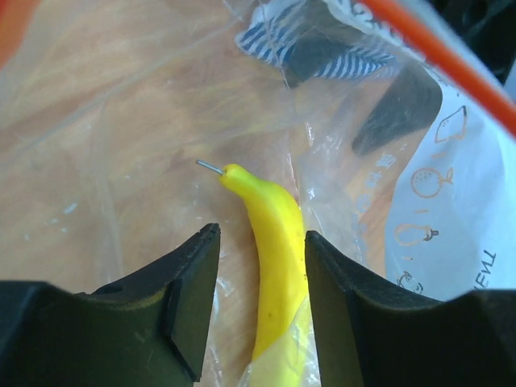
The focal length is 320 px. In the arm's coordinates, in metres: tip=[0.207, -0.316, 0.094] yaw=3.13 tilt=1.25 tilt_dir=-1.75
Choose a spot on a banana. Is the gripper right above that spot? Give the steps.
Banana: pixel (274, 235)
Where the gripper would land: (208, 257)
Offset right in the picture: about 0.032 m
Offset up in the picture: about 0.013 m
Picture right, in the arm's axes = (cos(yaw), sin(yaw)) = (cos(3.13), sin(3.13)) = (-1.000, 0.012)
Picture up, in the arm's axes = (-sin(yaw), cos(yaw)) = (-0.012, -1.000)
Move = offset right * picture right + offset up * picture up = 0.032 * (-1.000, 0.012) + 0.013 * (-0.012, -1.000) = (-0.032, -0.013) m
Target = tip + move = (0.207, -0.316) + (-0.032, -0.013) = (0.175, -0.329) m
Length of the move = sqrt((-0.032)^2 + (-0.013)^2) = 0.035 m
Lined up (within 0.02 m)? 0.035 >= 0.02, so no
